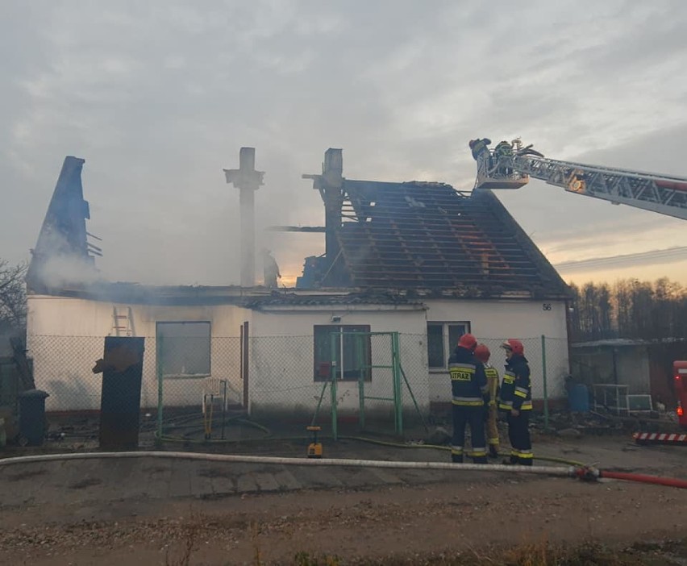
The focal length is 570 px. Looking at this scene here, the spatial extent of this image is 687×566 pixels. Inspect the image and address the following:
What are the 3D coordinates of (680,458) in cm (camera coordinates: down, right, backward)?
(286, 548, -928)

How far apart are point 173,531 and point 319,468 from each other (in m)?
3.07

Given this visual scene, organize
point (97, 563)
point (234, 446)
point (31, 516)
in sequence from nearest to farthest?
point (97, 563), point (31, 516), point (234, 446)

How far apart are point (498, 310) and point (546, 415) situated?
3717 millimetres

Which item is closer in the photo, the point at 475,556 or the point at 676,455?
the point at 475,556

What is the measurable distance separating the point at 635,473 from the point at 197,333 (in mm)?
10111

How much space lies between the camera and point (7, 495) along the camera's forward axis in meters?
6.44

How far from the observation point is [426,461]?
8.68 m

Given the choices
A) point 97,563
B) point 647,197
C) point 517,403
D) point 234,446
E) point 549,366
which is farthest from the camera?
point 549,366

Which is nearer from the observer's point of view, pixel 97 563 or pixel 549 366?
pixel 97 563

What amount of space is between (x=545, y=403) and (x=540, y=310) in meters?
3.94

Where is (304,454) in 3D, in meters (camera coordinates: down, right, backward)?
(2.73, -0.62, -9.09)

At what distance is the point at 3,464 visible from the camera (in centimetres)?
774

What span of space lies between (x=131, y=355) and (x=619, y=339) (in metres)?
13.0

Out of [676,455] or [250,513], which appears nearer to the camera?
[250,513]

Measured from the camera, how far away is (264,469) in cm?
778

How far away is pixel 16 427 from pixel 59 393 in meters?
4.11

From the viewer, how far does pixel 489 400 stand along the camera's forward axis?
28.7ft

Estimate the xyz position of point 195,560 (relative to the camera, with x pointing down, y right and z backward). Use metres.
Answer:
(2.16, -1.15, -4.42)

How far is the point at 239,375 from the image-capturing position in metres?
14.1

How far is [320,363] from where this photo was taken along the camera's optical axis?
1271cm

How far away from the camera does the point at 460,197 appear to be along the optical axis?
790 inches

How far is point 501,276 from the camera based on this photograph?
52.4 ft
